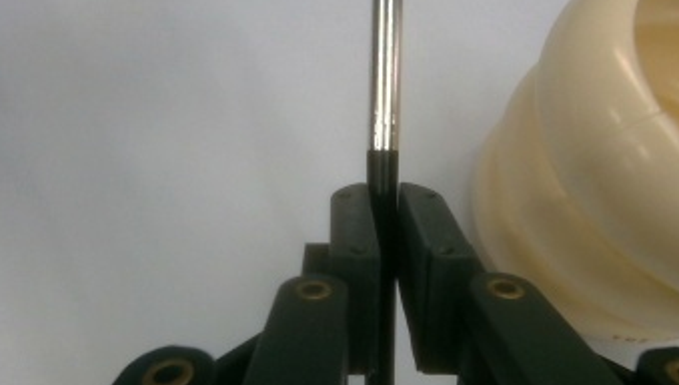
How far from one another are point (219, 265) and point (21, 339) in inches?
3.15

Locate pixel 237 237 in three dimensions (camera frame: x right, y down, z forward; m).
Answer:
(-0.043, 0.019, 0.184)

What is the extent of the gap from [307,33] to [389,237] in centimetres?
16.2

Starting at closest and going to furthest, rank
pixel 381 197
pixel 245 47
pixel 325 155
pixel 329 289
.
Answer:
pixel 329 289
pixel 381 197
pixel 325 155
pixel 245 47

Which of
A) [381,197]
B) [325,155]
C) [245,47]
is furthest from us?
[245,47]

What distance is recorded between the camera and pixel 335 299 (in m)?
0.065

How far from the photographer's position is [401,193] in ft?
0.305

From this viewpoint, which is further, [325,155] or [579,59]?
[325,155]

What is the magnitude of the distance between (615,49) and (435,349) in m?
0.078

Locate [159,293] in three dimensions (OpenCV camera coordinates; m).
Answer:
(-0.073, 0.041, 0.175)

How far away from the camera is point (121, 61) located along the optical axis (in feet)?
0.716

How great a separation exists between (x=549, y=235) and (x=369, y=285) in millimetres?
77

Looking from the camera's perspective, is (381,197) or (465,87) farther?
(465,87)

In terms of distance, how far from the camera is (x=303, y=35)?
0.223 m

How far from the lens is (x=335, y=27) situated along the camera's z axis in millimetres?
225

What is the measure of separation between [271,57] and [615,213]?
17.0 centimetres

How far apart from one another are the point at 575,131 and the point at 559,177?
0.015m

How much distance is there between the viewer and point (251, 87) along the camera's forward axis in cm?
21.1

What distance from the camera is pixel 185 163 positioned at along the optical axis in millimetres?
197

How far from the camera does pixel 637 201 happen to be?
0.094m

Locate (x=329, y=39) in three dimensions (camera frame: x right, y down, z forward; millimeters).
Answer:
(-5, -78, 222)

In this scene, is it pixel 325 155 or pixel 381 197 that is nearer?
pixel 381 197

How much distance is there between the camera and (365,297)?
73mm
